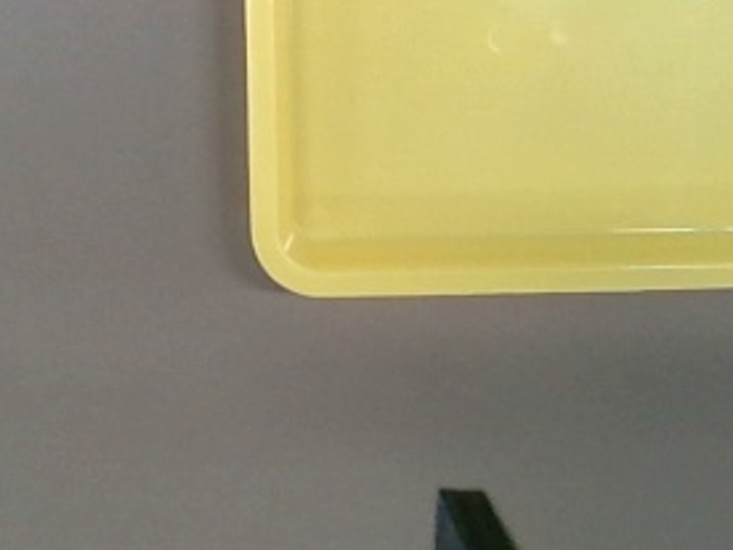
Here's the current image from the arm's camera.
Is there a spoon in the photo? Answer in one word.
No
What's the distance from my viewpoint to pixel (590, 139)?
It's 57.6 centimetres away.
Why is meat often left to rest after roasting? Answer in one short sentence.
Resting helps the meat keep its juices when it is cut.
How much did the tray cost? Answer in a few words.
Can't tell from a photo.
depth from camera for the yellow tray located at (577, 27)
Its depth is about 55.9 centimetres.
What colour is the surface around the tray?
The surface around the tray is grey.
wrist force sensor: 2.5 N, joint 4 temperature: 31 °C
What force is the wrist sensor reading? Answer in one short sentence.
The wrist force sensor reads 2.5 N.
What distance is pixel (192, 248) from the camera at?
About 56.3 centimetres.
